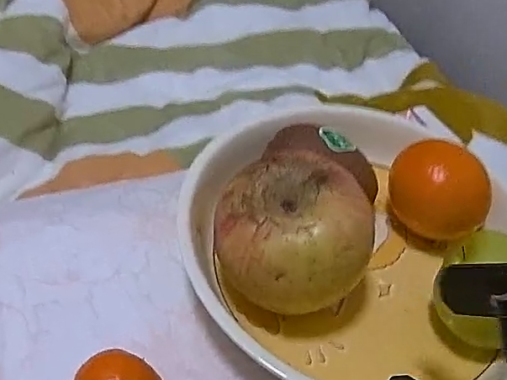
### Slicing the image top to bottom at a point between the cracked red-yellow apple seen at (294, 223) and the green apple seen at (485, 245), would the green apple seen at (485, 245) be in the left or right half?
right

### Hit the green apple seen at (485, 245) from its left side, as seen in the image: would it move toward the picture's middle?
no

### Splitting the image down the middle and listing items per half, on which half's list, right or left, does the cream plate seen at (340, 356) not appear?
left

